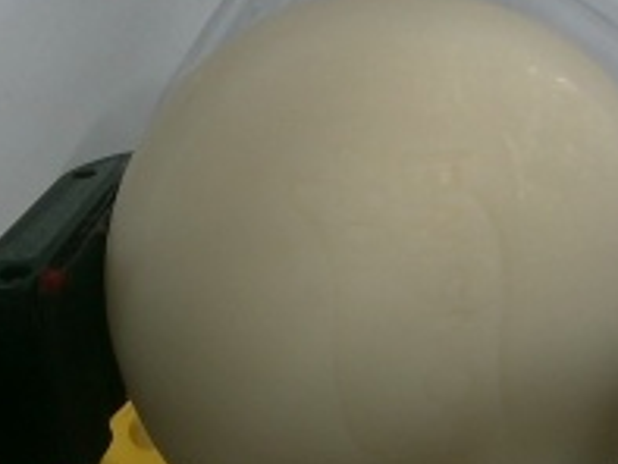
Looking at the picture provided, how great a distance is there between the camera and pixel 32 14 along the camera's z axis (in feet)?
0.617

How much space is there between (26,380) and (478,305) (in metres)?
0.047

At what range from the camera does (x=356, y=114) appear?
69 mm

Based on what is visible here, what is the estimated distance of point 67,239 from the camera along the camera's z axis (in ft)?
0.254

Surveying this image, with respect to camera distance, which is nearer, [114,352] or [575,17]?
[114,352]

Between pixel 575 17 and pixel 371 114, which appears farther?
pixel 575 17

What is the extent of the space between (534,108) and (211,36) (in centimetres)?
13.3

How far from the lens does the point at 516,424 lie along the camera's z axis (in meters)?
0.074

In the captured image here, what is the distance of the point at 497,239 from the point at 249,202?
26mm

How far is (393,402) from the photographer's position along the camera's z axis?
2.85 inches

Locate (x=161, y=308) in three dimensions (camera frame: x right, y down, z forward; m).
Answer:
(-0.016, 0.008, 0.076)

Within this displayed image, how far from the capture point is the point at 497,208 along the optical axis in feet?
0.228

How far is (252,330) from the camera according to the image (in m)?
0.073

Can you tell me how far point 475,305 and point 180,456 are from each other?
0.124ft

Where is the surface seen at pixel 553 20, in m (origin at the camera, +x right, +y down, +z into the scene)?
(0.066, -0.057, 0.179)

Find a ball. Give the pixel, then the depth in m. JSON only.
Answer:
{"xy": [365, 280], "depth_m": 0.070}

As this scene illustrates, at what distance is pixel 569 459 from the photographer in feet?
0.248
